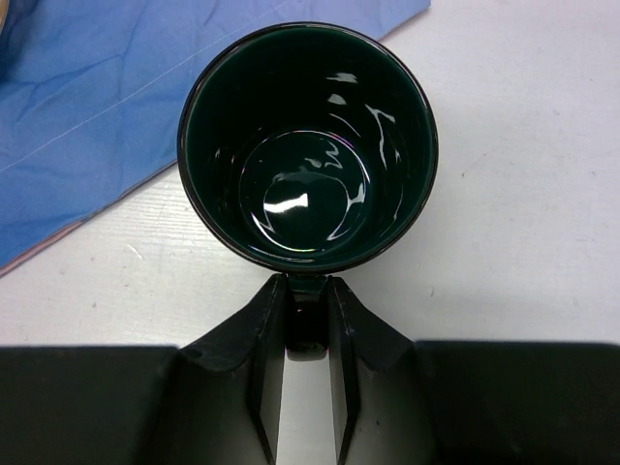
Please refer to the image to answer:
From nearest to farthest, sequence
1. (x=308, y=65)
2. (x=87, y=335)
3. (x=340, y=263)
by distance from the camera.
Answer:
(x=340, y=263), (x=308, y=65), (x=87, y=335)

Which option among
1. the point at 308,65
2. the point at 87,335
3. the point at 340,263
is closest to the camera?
the point at 340,263

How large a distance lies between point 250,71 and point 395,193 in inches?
2.98

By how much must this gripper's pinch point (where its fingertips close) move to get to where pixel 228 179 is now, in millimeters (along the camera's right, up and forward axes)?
(-35, 44, 21)

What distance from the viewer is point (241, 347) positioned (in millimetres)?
80

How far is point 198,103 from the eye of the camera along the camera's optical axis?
0.439ft

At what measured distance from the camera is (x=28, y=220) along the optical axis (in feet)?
0.670

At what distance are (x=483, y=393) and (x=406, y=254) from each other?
0.181 metres

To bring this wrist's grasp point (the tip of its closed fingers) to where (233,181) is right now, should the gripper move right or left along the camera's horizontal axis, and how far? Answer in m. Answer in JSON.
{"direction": "left", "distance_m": 0.033}

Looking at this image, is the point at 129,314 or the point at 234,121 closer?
the point at 234,121

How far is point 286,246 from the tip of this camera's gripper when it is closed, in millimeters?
39

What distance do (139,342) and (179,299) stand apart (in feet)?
0.102

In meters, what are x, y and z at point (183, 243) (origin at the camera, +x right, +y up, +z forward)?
(-0.067, -0.007, 0.207)

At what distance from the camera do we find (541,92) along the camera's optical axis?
8.60 inches

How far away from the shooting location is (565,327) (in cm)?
20.5

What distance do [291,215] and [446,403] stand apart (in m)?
0.157

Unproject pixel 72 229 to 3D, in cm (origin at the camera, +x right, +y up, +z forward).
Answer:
(-12.7, 0.1, 20.6)

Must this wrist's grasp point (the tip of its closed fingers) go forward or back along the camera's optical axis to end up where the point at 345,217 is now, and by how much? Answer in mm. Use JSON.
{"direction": "forward", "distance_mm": 36}

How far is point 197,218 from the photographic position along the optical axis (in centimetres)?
20.9

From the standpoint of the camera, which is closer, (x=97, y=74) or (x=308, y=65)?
(x=308, y=65)

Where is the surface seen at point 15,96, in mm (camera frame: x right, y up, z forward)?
(-163, 75, 211)

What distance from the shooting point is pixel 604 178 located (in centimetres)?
21.4

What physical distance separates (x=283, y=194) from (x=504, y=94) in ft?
0.469

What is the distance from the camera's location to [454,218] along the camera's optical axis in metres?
0.210

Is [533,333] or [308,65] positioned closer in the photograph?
[308,65]

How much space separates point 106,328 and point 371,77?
18.2 centimetres

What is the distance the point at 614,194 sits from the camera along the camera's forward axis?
21.3 centimetres
